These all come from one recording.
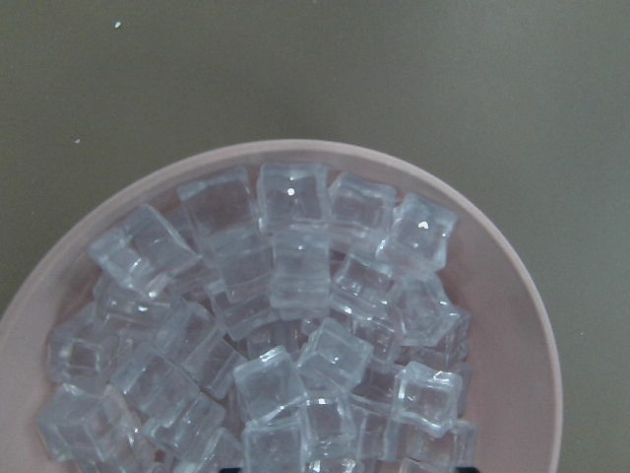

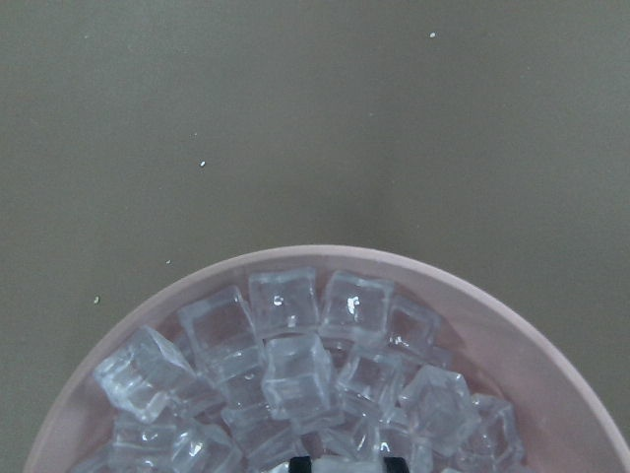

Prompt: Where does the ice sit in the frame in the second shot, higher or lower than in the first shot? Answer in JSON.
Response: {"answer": "lower"}

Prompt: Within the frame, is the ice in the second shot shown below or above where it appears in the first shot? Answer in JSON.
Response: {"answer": "below"}

